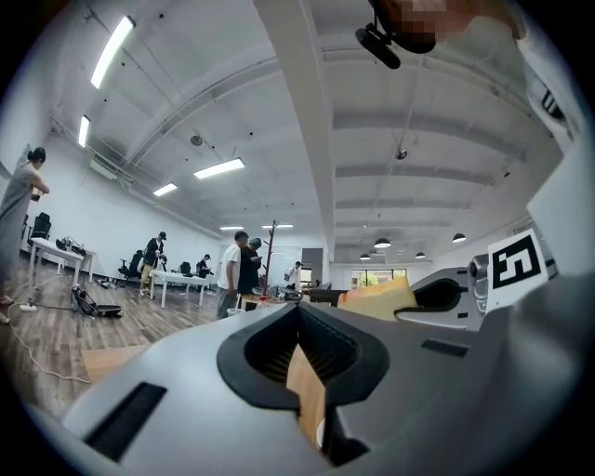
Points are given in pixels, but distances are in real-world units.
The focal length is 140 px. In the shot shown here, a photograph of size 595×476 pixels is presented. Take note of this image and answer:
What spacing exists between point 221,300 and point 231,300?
14.3 cm

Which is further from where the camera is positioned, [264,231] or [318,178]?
[264,231]

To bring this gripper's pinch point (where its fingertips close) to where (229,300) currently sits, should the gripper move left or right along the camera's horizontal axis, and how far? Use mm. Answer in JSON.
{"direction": "left", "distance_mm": 942}

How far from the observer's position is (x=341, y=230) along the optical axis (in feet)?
21.394

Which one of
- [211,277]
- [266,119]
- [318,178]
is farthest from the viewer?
[211,277]

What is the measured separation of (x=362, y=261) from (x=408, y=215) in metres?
3.007

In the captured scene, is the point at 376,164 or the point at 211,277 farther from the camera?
the point at 211,277

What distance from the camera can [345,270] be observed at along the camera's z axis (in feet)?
20.901

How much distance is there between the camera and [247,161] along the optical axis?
3.266m

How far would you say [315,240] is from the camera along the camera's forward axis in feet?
20.392

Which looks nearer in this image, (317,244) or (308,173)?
(308,173)

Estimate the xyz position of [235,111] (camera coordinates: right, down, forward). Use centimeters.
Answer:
(-113.2, -232.3, 195.5)

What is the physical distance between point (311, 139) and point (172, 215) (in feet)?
21.351

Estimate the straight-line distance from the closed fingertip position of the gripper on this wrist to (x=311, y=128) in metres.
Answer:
1.261

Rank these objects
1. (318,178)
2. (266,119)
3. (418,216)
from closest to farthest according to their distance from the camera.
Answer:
(318,178) → (266,119) → (418,216)

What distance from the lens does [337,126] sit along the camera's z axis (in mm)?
2103

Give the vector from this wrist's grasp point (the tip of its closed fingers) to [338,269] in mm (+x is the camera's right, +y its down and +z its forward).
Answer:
(1984, 1503, 6326)

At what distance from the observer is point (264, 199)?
502.2 centimetres

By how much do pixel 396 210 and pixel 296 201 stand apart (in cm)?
396.3

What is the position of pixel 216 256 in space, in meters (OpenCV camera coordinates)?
(-4.340, 1.056, 6.907)

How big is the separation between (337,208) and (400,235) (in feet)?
13.512

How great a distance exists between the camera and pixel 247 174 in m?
3.746

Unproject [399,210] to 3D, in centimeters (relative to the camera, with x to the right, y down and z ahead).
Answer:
(404.5, -102.9, 479.8)

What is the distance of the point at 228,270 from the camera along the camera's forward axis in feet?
5.841

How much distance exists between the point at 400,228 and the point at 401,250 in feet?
4.334

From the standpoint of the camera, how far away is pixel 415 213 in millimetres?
4802

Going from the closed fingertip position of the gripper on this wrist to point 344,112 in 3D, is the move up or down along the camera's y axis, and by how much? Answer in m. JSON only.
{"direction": "up", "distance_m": 2.311}
